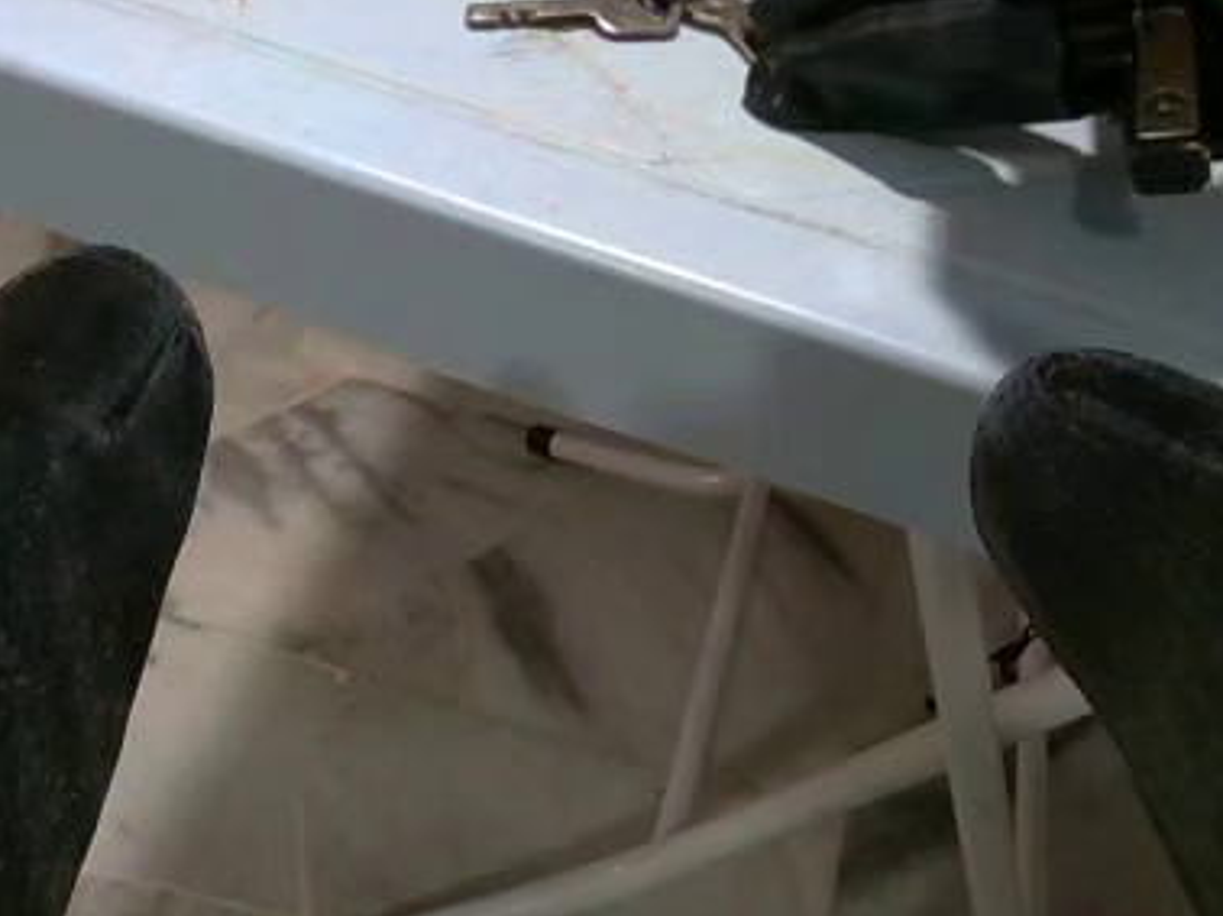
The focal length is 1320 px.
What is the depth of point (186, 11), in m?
0.276
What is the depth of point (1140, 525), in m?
0.082
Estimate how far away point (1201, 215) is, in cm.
27.0
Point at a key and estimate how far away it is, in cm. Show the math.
Pixel: (609, 8)
Edges: (467, 8), (677, 8)
Size in the image = 677 − 467 = 210 px
Real size ≈ 4.9 cm
Distance = focal length × real size ÷ size in the image = 1320 × 4.9 ÷ 210 = 30.8 cm
